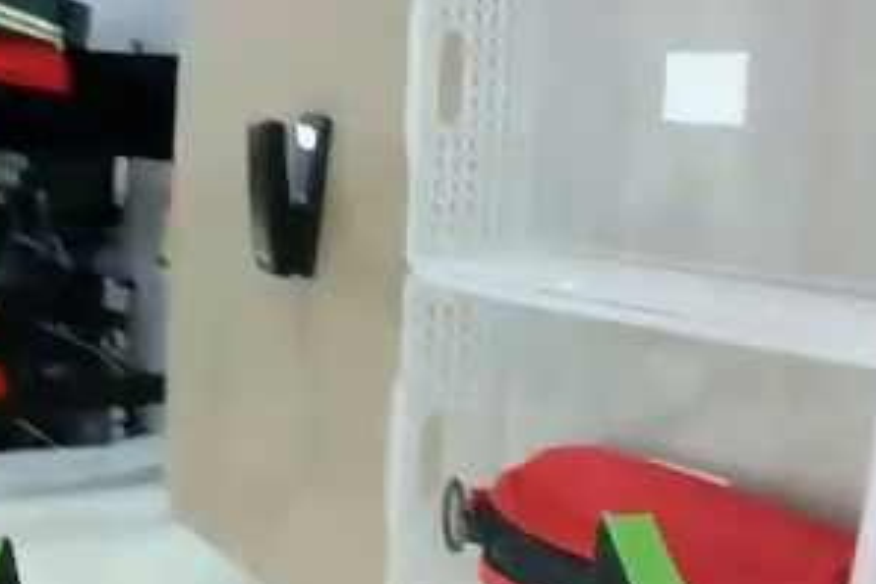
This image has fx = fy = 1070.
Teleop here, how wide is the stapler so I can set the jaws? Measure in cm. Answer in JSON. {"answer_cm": 5.4}
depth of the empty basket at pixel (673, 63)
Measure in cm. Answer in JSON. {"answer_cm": 51.6}
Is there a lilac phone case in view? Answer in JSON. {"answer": false}
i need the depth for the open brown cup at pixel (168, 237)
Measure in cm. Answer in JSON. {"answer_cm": null}
